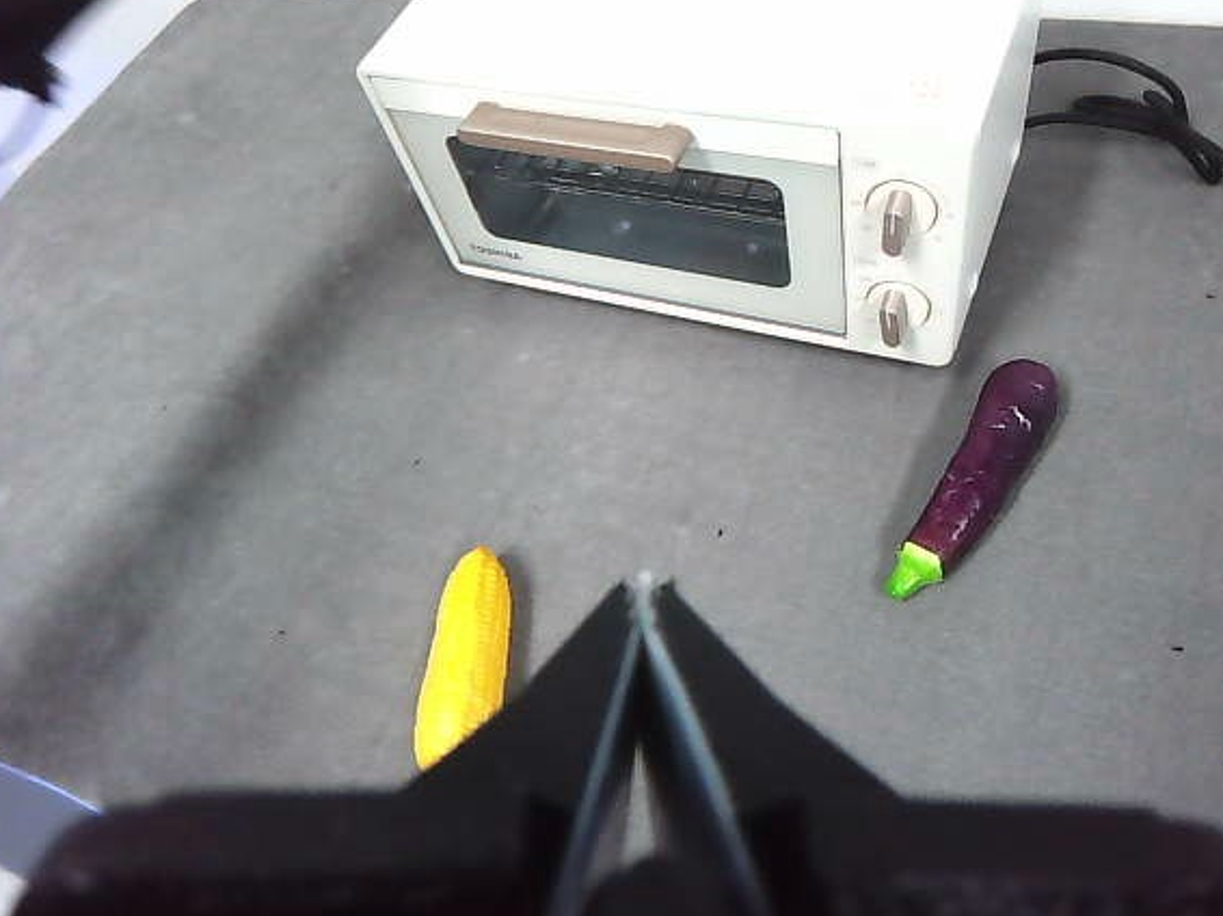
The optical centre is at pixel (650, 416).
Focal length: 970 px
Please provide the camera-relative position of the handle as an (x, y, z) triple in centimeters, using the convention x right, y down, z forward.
(-0.3, -14.0, 50.9)
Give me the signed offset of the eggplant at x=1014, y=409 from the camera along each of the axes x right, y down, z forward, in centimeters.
(20.6, -0.4, 55.3)
